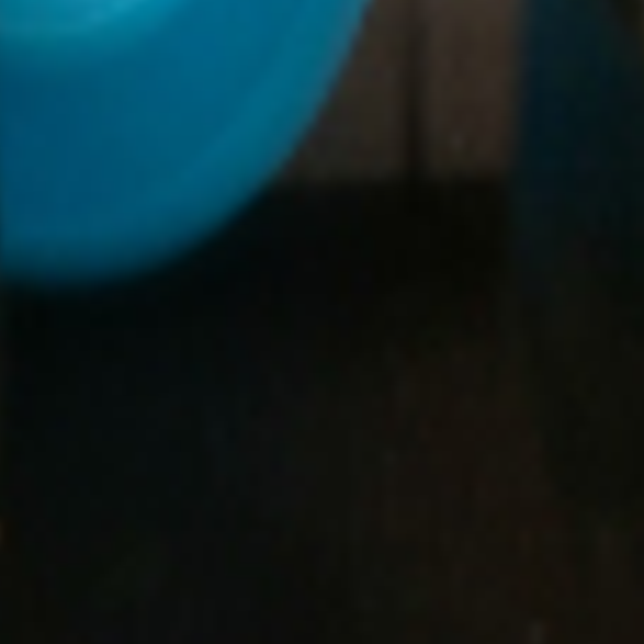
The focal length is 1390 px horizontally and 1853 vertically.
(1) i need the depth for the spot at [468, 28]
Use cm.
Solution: That's 53.6 cm.
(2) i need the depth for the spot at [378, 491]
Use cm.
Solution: That's 53.4 cm.
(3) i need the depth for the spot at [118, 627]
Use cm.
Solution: That's 51.2 cm.
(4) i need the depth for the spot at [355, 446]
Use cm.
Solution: That's 53.9 cm.
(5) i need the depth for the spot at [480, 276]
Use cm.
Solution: That's 55.0 cm.
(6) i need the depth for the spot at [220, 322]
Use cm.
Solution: That's 54.7 cm.
